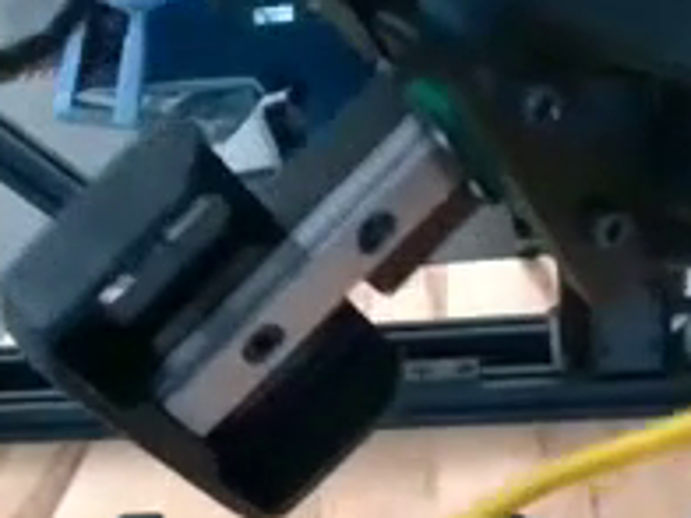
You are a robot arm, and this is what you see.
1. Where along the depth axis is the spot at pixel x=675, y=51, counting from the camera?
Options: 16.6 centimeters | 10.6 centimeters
10.6 centimeters
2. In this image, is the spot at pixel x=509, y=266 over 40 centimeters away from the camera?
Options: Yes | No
Yes
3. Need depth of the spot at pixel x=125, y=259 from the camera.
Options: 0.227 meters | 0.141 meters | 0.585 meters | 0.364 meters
0.141 meters
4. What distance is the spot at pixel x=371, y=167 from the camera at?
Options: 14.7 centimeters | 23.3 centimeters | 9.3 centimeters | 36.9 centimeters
14.7 centimeters
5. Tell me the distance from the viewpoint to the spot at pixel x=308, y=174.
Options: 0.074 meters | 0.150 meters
0.150 meters
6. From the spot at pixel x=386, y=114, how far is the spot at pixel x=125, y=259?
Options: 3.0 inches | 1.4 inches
1.4 inches
